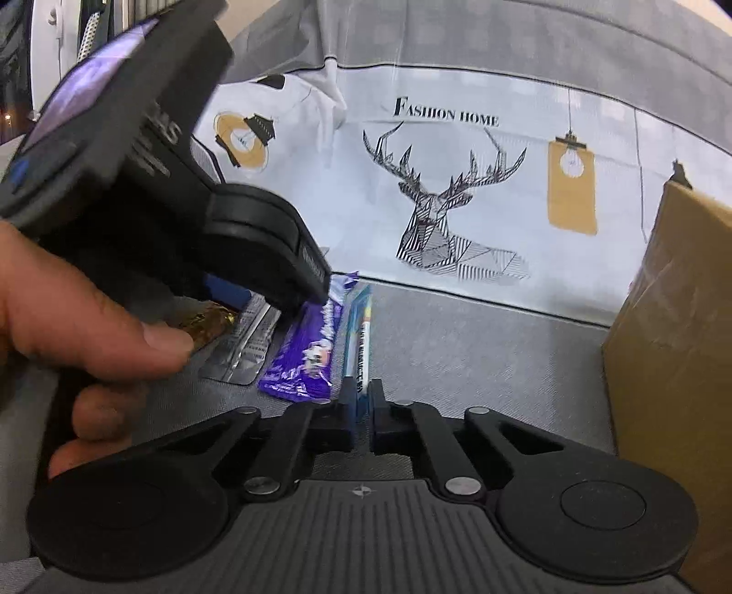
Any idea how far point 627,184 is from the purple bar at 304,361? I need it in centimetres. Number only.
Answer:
40.1
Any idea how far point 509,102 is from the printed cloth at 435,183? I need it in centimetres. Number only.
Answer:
14.9
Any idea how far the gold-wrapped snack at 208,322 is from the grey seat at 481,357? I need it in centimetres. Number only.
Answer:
18.4
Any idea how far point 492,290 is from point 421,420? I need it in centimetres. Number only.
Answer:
20.5
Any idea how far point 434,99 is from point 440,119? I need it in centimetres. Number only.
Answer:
3.2
